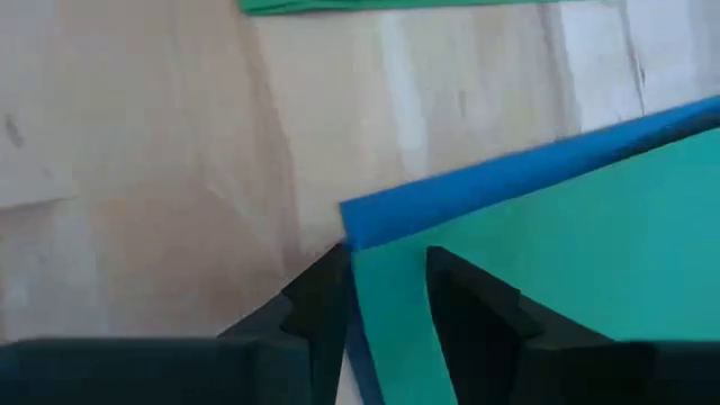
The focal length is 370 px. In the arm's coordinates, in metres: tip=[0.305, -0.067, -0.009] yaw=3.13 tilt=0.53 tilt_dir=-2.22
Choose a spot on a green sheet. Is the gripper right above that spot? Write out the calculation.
Green sheet: pixel (603, 243)
Spot straight below the gripper: (386, 264)
Offset right in the picture ≈ 0.097 m
Offset up in the picture ≈ 0.005 m
Picture right, in the arm's axes = (cos(yaw), sin(yaw)) = (cos(3.13), sin(3.13)) = (-1.000, 0.012)
Picture up, in the arm's axes = (-sin(yaw), cos(yaw)) = (-0.012, -1.000)
Move = offset right · picture right + offset up · picture up = 0.097 · (-1.000, 0.012) + 0.005 · (-0.012, -1.000) = (-0.097, -0.004) m
Target = tip + move = (0.305, -0.067) + (-0.097, -0.004) = (0.208, -0.071) m
Distance to move = √((-0.097)² + (-0.004)²) = 0.097 m
Lined up (within 0.02 m)? 0.097 ≥ 0.02, so no
